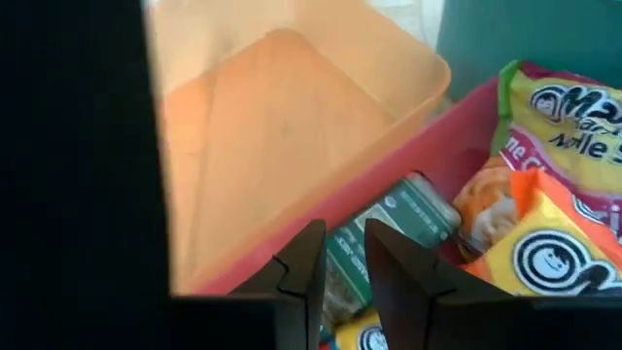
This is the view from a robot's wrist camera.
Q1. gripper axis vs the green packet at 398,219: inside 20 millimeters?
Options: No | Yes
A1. No

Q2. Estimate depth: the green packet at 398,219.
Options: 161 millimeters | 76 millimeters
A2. 161 millimeters

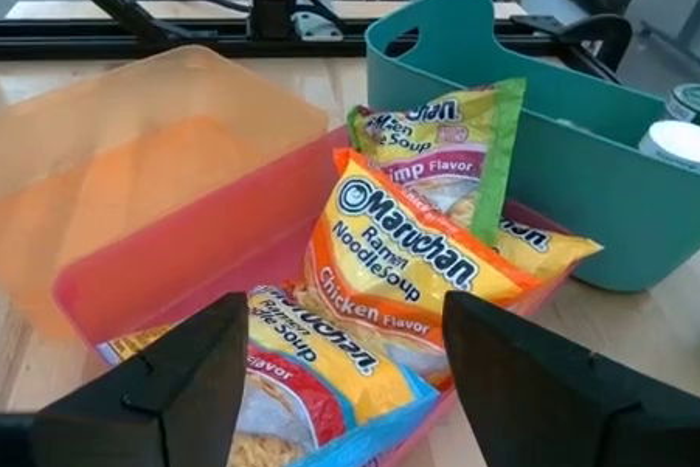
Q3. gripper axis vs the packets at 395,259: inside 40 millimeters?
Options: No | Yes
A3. No

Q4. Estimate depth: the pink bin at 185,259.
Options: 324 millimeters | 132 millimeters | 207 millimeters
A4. 324 millimeters

